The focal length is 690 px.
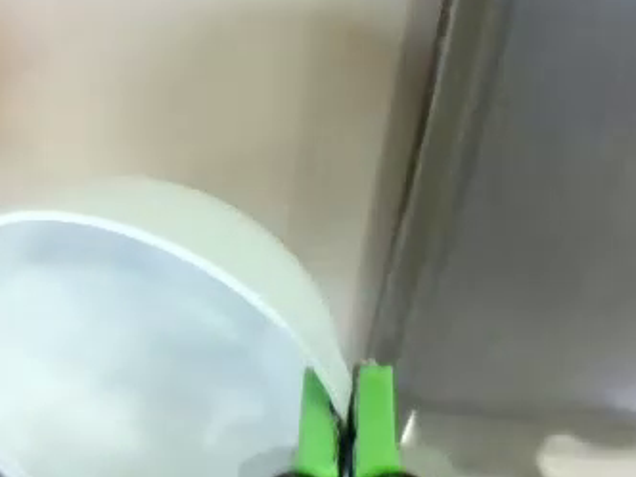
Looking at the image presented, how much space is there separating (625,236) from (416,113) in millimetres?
100

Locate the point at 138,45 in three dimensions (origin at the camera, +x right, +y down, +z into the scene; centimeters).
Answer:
(-6.1, -6.5, 22.5)

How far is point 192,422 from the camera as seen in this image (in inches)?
7.12

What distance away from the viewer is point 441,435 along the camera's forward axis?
1.089 ft

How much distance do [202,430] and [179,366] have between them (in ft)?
0.062

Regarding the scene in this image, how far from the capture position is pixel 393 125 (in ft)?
0.777

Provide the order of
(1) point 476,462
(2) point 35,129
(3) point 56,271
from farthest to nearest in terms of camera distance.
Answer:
1. (1) point 476,462
2. (2) point 35,129
3. (3) point 56,271

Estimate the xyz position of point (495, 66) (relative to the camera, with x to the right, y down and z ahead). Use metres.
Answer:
(0.058, -0.057, 0.219)

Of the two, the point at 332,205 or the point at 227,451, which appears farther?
the point at 332,205

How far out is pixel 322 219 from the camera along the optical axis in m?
0.265

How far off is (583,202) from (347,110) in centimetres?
9.6

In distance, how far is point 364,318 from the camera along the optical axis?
11.64 inches

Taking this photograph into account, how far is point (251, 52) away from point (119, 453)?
0.436 feet

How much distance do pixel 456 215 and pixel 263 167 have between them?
74mm

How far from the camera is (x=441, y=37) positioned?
8.29 inches

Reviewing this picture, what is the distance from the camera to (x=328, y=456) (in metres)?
0.116

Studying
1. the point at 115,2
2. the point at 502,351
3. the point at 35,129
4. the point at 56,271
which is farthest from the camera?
the point at 502,351

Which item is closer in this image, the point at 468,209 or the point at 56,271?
the point at 56,271

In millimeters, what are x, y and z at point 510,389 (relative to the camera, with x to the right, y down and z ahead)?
(92, 73, 318)

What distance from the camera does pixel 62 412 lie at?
177 millimetres

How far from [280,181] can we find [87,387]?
0.361ft

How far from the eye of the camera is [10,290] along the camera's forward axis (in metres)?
0.163

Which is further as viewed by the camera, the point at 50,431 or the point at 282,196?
the point at 282,196
